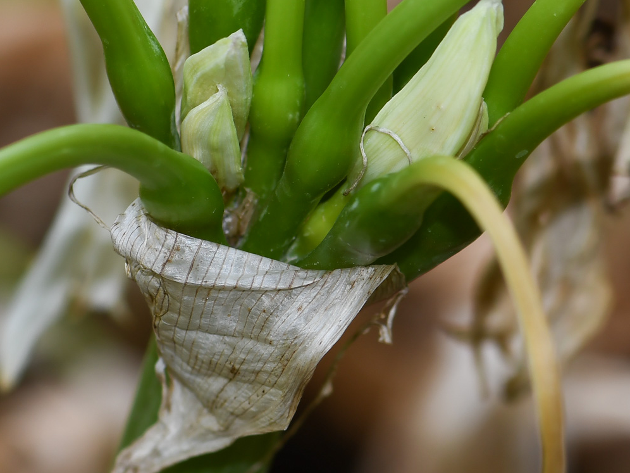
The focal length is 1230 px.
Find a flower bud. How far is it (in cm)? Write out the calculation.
Position in the image: (436, 100)
Edges: (355, 186), (501, 7)
Size in pixels = √((501 - 355)² + (186 - 7)²) = 231 px
Physical size ≈ 2.7 cm
Depth = focal length × physical size / size in pixels = 1230 × 2.7 / 231 = 14.4 cm
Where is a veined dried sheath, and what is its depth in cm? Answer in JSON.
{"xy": [227, 339], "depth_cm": 15.4}
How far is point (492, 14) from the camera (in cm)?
14.3
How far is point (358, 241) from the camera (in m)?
0.146
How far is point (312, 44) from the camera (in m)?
0.158
